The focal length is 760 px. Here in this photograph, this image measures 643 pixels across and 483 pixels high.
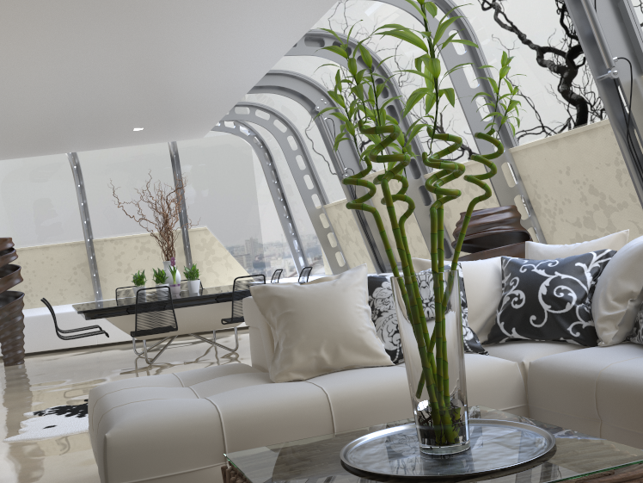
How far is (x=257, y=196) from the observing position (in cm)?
1240

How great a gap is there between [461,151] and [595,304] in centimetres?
388

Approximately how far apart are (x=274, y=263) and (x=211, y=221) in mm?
1269

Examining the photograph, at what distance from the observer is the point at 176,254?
1239cm

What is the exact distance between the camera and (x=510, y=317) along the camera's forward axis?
12.4 ft

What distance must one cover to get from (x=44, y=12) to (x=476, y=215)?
3326 millimetres

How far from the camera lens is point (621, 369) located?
116 inches

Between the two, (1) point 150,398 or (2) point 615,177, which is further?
(2) point 615,177

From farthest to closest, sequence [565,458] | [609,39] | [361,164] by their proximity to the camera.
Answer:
[361,164]
[609,39]
[565,458]

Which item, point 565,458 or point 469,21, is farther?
point 469,21

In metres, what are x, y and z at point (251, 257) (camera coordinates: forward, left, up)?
(12.64, 1.17, -0.27)

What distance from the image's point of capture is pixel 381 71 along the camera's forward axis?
787cm

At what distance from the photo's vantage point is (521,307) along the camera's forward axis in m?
3.76

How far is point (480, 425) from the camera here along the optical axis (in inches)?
97.7

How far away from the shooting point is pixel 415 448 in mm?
2293

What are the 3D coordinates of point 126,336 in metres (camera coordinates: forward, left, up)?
(11.97, 3.09, -1.50)

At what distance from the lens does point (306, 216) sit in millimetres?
11850

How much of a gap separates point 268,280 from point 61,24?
7.65 m

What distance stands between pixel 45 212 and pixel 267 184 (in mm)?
3595

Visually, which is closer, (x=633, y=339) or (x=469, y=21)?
(x=633, y=339)

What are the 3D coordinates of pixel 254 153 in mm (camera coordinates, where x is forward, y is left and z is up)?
(12192, 1084, 1405)

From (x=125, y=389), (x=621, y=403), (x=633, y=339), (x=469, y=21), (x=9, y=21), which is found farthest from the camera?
(x=469, y=21)

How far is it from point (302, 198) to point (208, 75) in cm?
361
